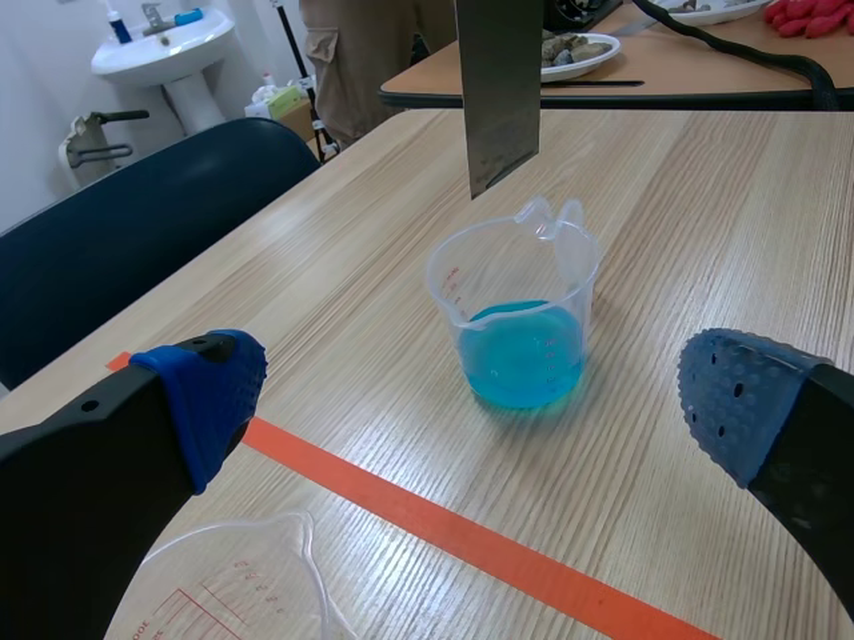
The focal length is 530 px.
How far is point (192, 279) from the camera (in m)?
0.525
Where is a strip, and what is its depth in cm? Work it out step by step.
Location: (562, 587)
Endpoints: (467, 562), (484, 527)
Apparent size = sqrt((484 - 467)**2 + (562 - 527)**2) = 39 px
Physical size ~ 1.9 cm
Depth = focal length * physical size / apparent size = 530 * 1.9 / 39 = 25.8 cm
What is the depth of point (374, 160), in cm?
65.2
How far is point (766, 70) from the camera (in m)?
0.593
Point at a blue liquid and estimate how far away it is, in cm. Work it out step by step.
Location: (523, 360)
Endpoints: (466, 373), (582, 348)
Apparent size = sqrt((582 - 466)**2 + (373 - 348)**2) = 119 px
Physical size ~ 6.6 cm
Depth = focal length * physical size / apparent size = 530 * 6.6 / 119 = 29.4 cm
